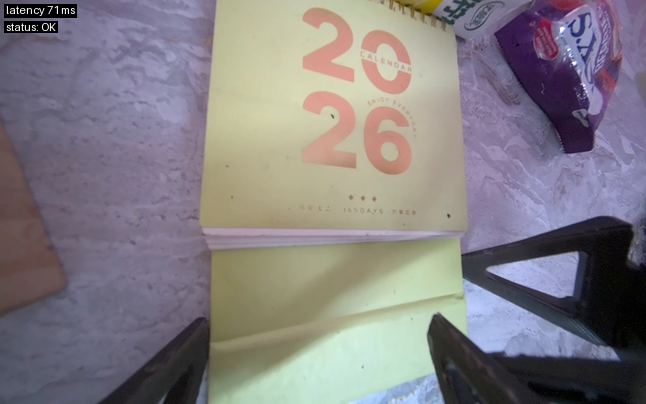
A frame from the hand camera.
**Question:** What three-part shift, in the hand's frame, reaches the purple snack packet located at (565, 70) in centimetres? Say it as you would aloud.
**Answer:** right by twenty centimetres, up by nine centimetres and forward by fifteen centimetres

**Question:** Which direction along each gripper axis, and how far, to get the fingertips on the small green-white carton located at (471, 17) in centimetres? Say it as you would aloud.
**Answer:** right by eleven centimetres, up by twelve centimetres and forward by thirteen centimetres

